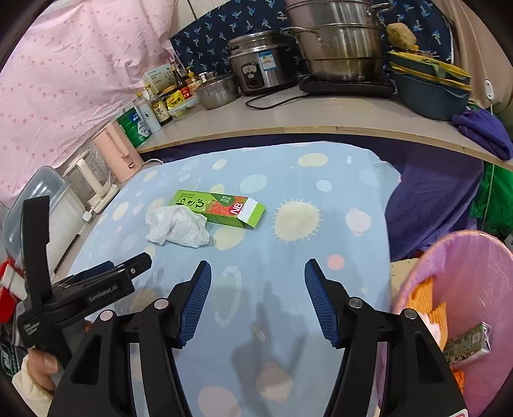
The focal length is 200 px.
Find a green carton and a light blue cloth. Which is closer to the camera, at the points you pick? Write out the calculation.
Green carton: at (221, 208), depth ≈ 27.0 cm
Light blue cloth: at (321, 225), depth ≈ 23.7 cm
Comparison: 23.7 < 27.0
Answer: light blue cloth
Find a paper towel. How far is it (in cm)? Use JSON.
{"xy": [176, 226], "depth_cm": 27.2}
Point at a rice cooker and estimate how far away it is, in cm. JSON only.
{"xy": [260, 64], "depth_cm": 55.1}
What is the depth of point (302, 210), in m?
0.26
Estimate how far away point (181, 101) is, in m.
0.85
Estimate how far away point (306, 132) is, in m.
0.37
